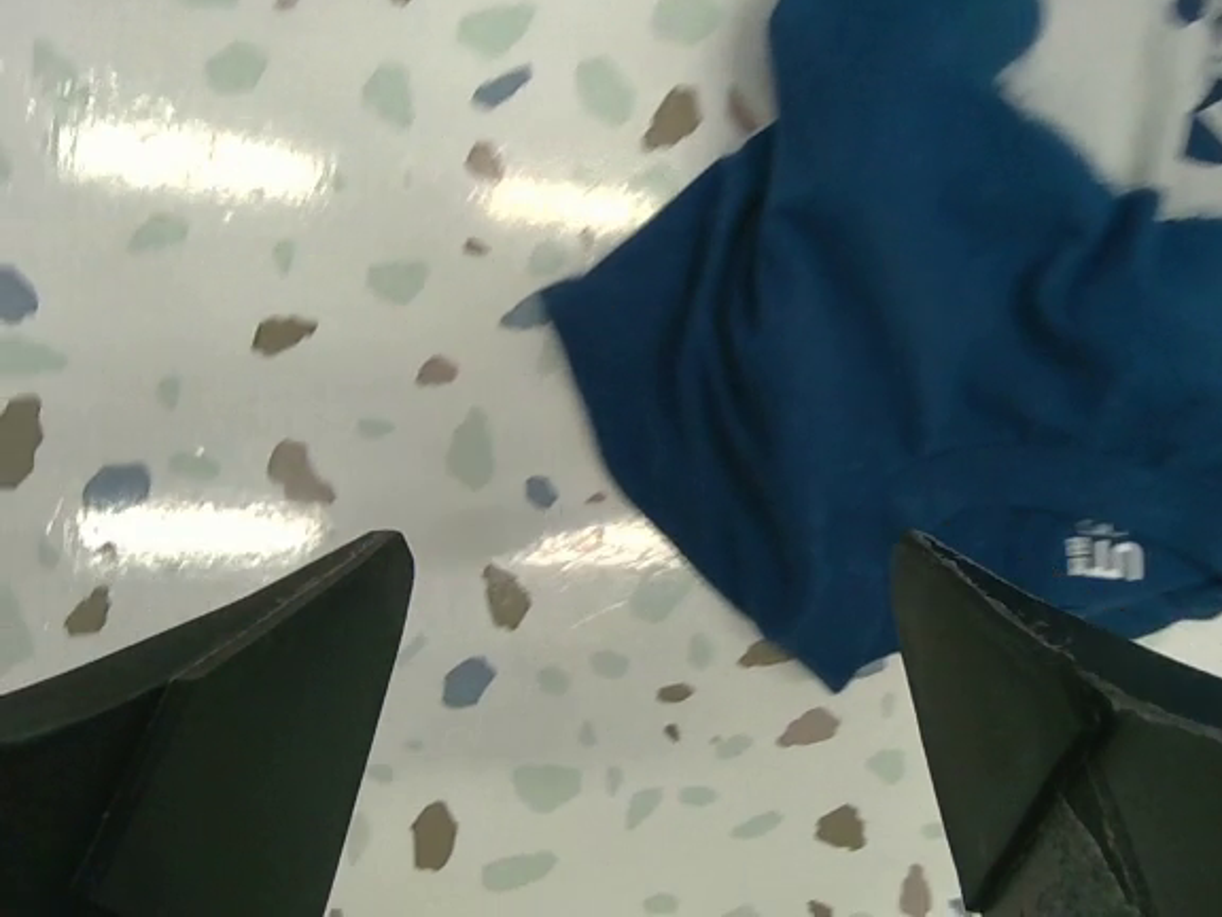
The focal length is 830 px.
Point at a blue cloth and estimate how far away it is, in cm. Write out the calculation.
Position in the image: (902, 321)
Opposite edges: (700, 570), (1113, 185)
Span in pixels = √((1113 - 700)² + (570 - 185)²) = 565 px
Real span ≈ 15.7 cm
Distance from the camera = focal length · real span / span in pixels = 830 · 15.7 / 565 = 23.1 cm
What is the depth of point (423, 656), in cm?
22.4
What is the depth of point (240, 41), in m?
0.195
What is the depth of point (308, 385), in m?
0.208
